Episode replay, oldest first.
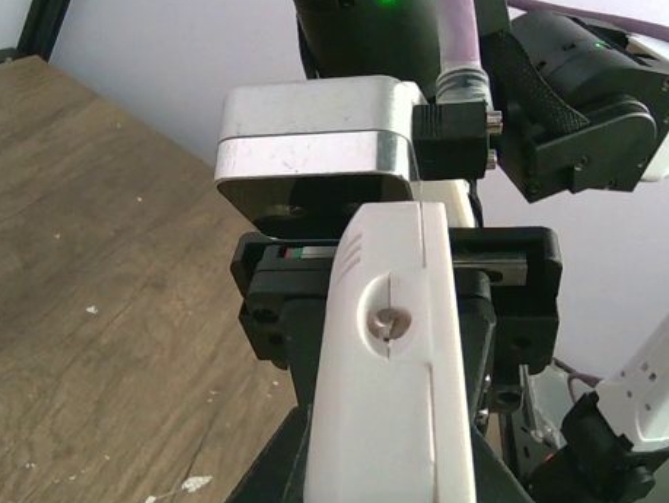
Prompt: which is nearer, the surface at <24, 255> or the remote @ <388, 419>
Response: The remote @ <388, 419>.

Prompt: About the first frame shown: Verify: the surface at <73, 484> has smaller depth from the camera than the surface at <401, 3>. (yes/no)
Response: No.

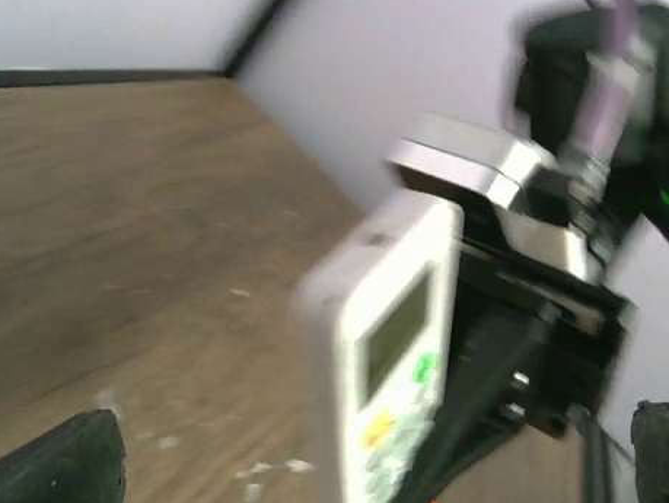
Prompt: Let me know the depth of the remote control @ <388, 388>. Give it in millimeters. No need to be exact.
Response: 148 millimeters.

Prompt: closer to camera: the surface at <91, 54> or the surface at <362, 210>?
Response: The surface at <91, 54>.

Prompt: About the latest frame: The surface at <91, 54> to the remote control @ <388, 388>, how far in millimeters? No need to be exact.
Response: 619 millimeters.

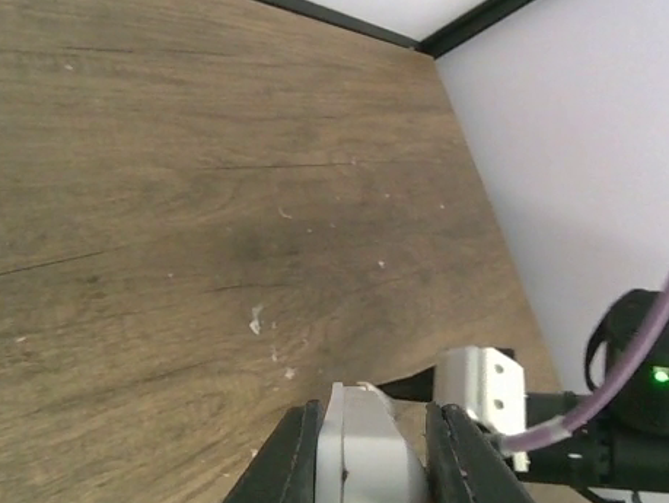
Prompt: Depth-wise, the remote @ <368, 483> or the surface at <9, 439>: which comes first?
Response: The remote @ <368, 483>.

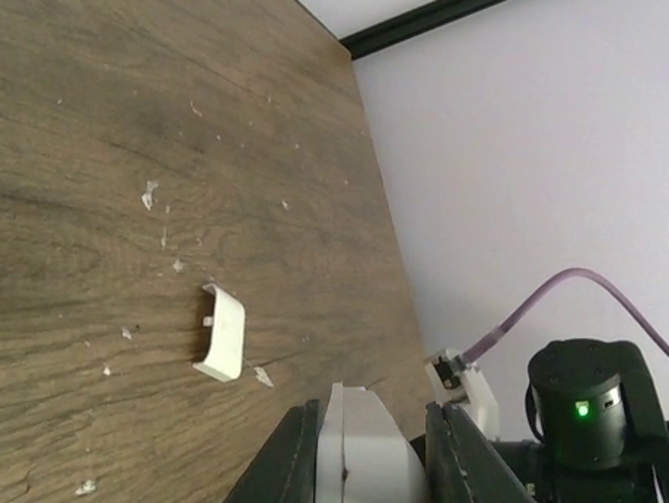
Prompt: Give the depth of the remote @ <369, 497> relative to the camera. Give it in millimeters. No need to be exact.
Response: 64 millimeters.

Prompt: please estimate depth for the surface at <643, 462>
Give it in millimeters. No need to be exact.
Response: 336 millimeters.

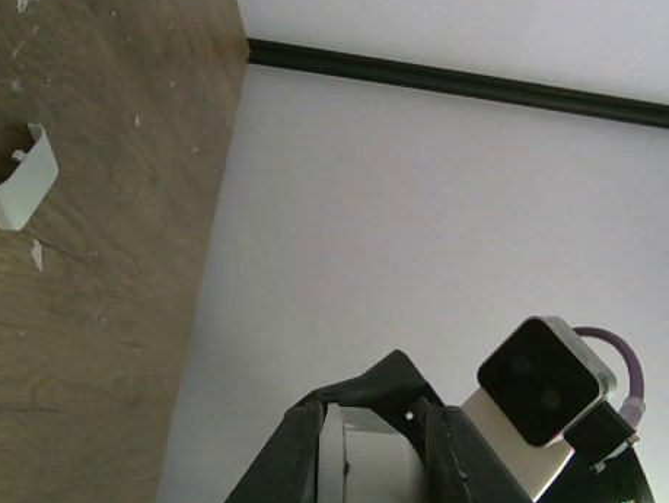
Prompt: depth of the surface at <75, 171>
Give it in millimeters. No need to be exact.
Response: 396 millimeters.

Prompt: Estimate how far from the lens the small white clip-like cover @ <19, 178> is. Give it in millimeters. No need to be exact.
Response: 316 millimeters.

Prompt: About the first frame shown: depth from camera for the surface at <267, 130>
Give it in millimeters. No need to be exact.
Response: 122 millimeters.

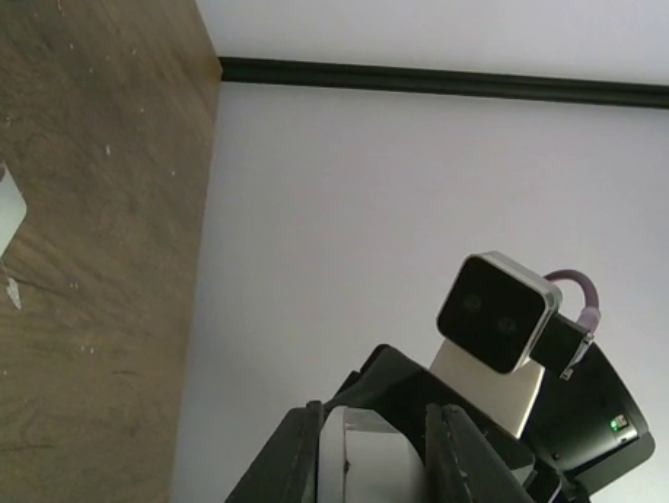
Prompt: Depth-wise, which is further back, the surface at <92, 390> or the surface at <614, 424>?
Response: The surface at <92, 390>.

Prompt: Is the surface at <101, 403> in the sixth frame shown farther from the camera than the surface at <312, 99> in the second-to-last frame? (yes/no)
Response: No.

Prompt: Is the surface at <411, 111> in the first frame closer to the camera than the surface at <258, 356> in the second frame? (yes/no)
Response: Yes.

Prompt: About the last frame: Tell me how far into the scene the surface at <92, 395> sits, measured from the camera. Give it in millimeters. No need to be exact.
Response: 490 millimeters.

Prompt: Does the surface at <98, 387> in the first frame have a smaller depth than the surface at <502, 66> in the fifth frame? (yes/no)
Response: Yes.

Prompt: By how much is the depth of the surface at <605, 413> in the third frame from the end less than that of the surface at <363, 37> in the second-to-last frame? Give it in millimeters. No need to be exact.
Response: 519 millimeters.

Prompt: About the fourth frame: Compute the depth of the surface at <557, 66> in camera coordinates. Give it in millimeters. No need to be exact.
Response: 767 millimeters.

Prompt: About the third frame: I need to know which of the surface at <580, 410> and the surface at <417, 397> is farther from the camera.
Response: The surface at <417, 397>.

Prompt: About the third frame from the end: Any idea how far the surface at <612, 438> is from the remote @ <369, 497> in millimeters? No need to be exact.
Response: 319 millimeters.

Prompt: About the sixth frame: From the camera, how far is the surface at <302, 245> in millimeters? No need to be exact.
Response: 848 millimeters.

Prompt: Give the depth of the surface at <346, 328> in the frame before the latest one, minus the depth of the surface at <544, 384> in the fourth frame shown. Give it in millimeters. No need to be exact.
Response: 477 millimeters.

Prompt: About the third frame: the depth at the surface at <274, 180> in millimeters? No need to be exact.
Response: 475 millimeters.

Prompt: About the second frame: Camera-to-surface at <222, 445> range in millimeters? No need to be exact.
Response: 409 millimeters.

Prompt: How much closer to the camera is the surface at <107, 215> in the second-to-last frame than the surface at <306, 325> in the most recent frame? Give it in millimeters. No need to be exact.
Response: 357 millimeters.

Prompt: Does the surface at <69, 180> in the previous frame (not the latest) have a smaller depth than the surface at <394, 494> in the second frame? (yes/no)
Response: No.

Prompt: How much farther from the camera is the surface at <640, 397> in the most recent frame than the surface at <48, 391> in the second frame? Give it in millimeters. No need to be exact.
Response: 436 millimeters.

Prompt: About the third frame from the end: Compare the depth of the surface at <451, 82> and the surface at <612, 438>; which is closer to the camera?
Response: The surface at <612, 438>.

